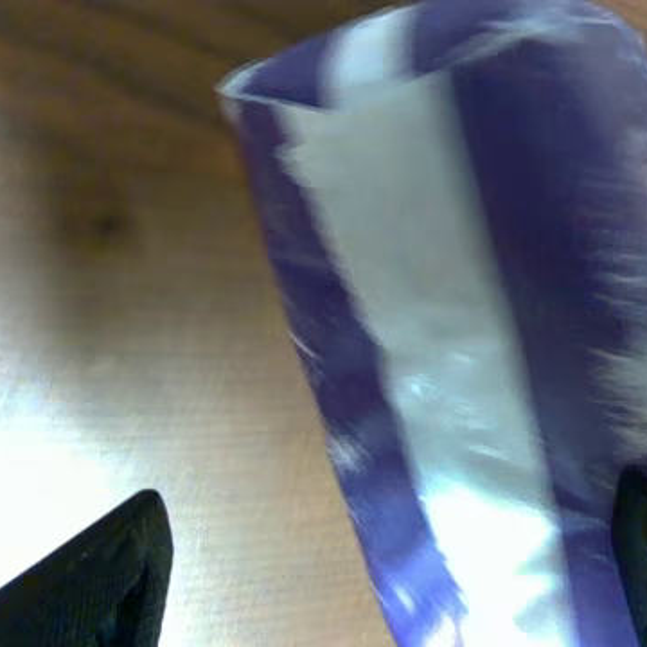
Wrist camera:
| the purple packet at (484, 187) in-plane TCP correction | right: 0.6 inches, up: 2.1 inches |
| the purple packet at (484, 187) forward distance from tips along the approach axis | 0.6 inches |
